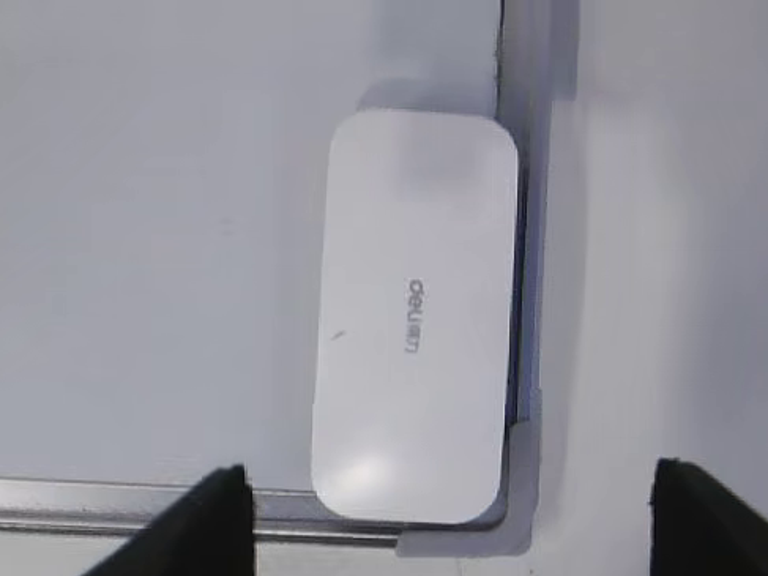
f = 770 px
Which side of the fingers is the white eraser at pixel [420, 221] on, and how far over? Reply in plain English.
The horizontal offset in the image from the tool tip to the white eraser at pixel [420, 221] is 0.007 m to the left.
How far in the gripper's pointing direction does the white eraser at pixel [420, 221] lie beyond the fingertips? Reply in plain English.
Along the gripper's pointing direction, the white eraser at pixel [420, 221] lies ahead of the fingertips by 0.143 m.
